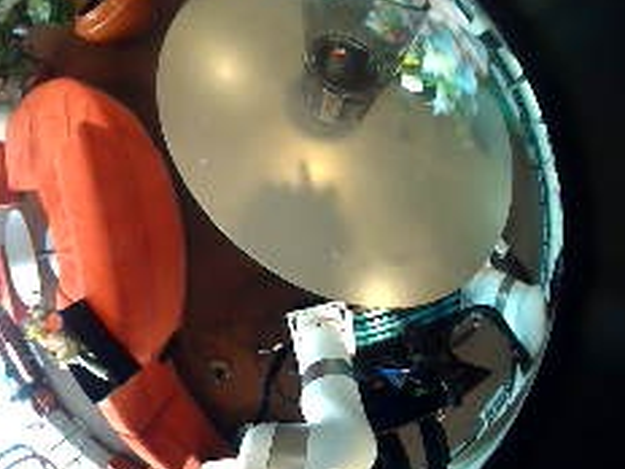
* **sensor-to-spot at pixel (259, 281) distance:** 103.9 cm.
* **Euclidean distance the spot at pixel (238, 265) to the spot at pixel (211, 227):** 25.1 cm.
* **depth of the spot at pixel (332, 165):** 34.0 cm.
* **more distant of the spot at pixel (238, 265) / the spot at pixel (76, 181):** The spot at pixel (238, 265).
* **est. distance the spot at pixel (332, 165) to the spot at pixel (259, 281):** 84.0 cm.
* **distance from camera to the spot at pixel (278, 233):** 34.0 cm.
